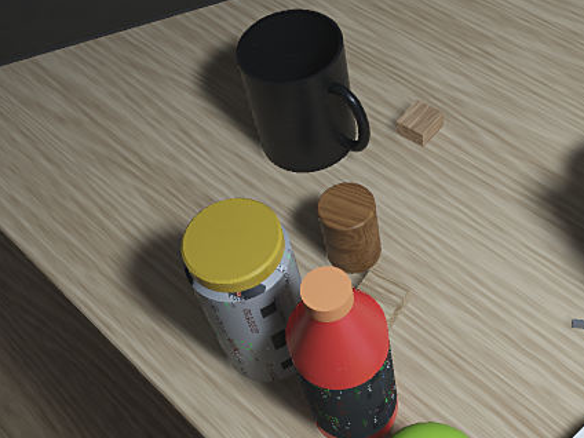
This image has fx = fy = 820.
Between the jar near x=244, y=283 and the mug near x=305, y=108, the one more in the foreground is the jar.
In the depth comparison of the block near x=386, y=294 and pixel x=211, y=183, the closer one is the block near x=386, y=294.
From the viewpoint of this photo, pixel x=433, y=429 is 52.8cm away.
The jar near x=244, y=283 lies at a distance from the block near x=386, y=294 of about 16.3cm.
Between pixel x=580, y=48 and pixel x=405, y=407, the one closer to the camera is pixel x=405, y=407.
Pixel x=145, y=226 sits 74.2cm from the camera.
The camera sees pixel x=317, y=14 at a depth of 69.9cm.
